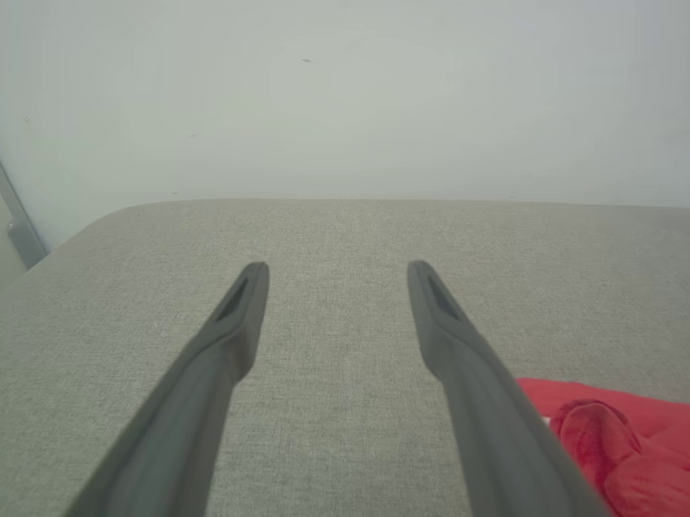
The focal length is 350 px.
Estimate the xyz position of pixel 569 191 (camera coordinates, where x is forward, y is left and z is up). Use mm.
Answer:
(636, -415, 125)

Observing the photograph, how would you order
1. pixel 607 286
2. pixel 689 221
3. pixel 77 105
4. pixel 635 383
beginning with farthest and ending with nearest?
1. pixel 77 105
2. pixel 689 221
3. pixel 607 286
4. pixel 635 383

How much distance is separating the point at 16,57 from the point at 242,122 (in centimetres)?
40.8

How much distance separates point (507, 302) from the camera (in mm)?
295

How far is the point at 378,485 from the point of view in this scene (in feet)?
0.625

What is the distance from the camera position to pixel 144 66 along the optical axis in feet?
1.871

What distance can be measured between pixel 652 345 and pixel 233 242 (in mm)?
389

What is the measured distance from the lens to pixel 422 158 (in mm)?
618

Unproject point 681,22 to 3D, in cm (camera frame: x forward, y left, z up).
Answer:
(47.7, -50.4, 35.4)

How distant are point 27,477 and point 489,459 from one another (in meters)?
0.260

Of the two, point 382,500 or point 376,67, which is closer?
point 382,500

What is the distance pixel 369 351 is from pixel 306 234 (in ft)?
0.598

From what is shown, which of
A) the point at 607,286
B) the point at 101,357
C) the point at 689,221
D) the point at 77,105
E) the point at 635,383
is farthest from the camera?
the point at 77,105

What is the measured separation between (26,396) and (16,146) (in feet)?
2.273

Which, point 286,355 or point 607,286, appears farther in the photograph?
point 607,286

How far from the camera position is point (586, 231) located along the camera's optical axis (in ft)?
1.294

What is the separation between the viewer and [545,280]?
0.319 metres

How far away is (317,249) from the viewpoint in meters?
0.373

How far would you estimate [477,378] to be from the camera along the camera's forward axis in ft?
0.228

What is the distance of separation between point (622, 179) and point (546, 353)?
1.818 feet

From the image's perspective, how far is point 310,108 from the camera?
58.7 cm

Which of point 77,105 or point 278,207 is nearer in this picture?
point 278,207

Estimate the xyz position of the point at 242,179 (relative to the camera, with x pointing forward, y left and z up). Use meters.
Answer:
(0.670, 0.195, 0.152)
